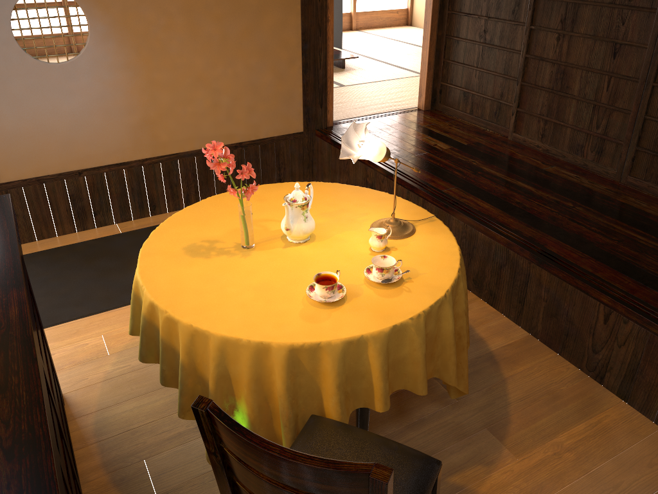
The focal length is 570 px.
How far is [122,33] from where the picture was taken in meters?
3.57

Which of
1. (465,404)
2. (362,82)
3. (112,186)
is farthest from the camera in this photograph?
(362,82)

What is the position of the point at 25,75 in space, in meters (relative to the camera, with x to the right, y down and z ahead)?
(-1.81, -0.92, 3.40)

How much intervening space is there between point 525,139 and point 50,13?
1195 cm

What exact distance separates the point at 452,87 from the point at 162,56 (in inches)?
94.1

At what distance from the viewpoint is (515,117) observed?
4.22 m

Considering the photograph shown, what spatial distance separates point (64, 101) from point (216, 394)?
249 centimetres

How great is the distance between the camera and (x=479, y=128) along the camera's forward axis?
4.56 m

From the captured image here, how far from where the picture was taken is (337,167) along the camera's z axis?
172 inches

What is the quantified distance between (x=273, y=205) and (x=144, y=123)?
5.40 ft

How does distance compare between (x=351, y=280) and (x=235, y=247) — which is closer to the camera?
(x=351, y=280)

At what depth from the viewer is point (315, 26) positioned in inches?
164

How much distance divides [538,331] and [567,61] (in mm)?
1906

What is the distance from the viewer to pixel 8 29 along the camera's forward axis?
3.26m

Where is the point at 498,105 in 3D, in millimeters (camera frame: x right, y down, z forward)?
(1318, -966, 4418)

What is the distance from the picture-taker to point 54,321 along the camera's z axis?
3025 mm

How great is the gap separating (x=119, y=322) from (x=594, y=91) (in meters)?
3.18

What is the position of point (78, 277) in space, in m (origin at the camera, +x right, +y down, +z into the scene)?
(-1.50, 0.28, 3.41)

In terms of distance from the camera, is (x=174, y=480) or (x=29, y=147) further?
(x=29, y=147)

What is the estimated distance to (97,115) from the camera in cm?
369

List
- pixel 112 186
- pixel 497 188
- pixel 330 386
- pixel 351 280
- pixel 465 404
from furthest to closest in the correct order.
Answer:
pixel 112 186 > pixel 497 188 > pixel 465 404 > pixel 351 280 > pixel 330 386

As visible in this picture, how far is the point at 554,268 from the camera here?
2.70 m

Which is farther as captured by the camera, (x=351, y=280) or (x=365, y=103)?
(x=365, y=103)
